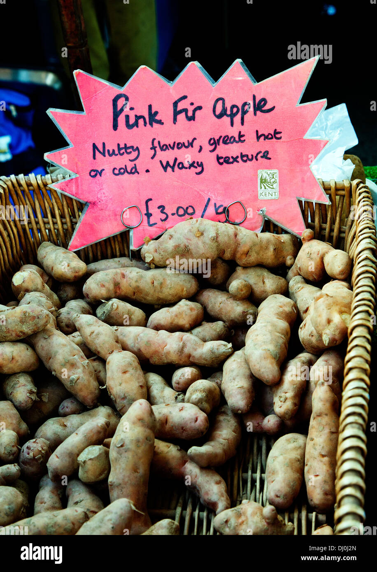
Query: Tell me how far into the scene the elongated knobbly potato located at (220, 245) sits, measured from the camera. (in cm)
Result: ~60.7 centimeters.
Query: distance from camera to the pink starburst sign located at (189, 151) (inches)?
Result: ~25.4 inches.
